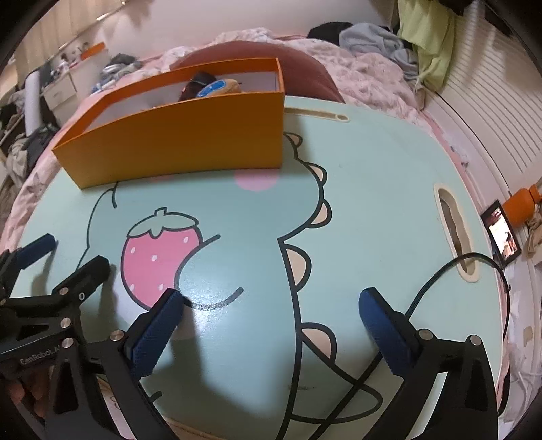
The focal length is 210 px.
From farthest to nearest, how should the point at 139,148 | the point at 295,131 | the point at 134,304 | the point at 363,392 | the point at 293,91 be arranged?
the point at 293,91
the point at 295,131
the point at 139,148
the point at 134,304
the point at 363,392

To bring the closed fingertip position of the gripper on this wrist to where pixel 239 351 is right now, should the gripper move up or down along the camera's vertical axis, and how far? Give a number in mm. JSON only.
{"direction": "down", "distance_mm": 28}

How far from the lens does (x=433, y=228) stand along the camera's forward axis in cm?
13.6

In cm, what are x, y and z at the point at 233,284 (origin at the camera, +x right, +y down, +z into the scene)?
(-2.2, 3.2, 11.7)

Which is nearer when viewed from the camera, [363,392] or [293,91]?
[363,392]

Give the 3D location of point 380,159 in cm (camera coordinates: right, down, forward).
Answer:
(10.9, -7.0, 17.8)

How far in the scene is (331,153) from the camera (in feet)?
0.588

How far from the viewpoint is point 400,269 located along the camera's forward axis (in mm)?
119

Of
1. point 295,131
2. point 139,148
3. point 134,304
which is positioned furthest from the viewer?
point 295,131

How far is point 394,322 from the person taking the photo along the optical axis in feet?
0.233

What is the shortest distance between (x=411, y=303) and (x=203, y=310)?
5.11 inches

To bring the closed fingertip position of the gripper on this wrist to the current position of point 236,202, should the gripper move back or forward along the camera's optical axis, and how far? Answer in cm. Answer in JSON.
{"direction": "forward", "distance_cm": 1.9}

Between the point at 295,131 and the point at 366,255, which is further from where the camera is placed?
the point at 295,131

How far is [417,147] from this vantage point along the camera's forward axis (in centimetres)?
19.7

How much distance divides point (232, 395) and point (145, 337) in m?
0.057

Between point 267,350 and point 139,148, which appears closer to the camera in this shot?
point 267,350

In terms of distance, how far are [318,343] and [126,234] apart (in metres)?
0.155

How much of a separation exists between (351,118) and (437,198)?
142 millimetres

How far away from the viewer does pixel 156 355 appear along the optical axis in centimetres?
6.8

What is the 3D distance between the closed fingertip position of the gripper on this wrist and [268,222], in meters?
0.043

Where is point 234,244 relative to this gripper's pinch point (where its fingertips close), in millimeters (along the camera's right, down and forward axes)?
(-24, -27, 2)

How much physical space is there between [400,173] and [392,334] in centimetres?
15.8

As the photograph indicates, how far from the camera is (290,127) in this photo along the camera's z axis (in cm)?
20.4

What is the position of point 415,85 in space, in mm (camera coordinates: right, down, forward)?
(599, -602, 548)

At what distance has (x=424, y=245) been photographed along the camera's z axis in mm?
129

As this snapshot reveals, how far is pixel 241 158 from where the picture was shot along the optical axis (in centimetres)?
15.5

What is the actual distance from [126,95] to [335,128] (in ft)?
0.900
